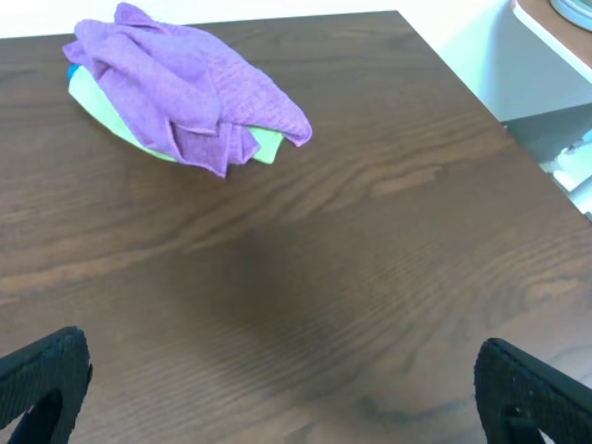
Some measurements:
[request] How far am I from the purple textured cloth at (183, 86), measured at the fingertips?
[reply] 32.9 cm.
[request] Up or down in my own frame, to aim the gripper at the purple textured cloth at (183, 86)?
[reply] Up.
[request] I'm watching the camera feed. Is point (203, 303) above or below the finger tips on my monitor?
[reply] Above.
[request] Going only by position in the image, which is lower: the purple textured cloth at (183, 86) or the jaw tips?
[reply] The jaw tips.
